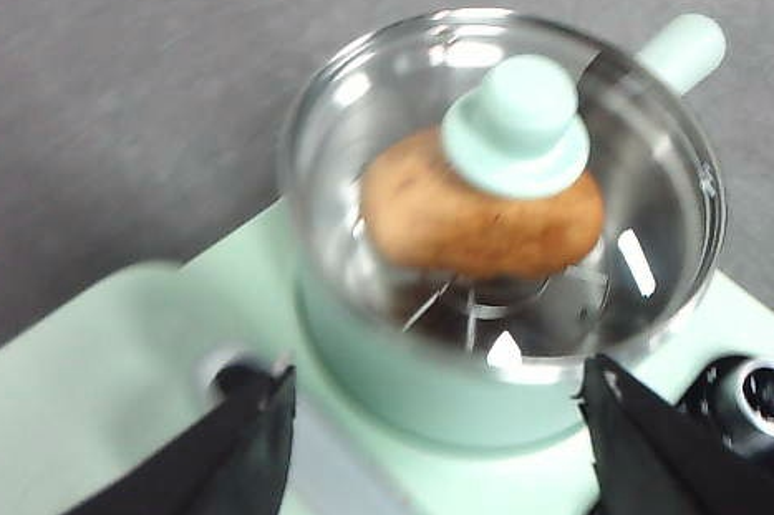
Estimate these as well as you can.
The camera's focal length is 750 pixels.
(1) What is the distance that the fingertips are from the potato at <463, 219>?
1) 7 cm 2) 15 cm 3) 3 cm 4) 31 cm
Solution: 2
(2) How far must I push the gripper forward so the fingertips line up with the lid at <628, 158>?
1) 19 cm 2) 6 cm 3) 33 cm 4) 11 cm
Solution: 1
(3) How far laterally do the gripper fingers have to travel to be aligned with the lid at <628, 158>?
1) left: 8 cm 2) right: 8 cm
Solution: 2
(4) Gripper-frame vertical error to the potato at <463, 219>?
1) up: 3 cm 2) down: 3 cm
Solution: 2
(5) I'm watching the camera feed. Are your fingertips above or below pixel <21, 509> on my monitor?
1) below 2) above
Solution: 2
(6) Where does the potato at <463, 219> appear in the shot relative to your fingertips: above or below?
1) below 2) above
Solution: 2
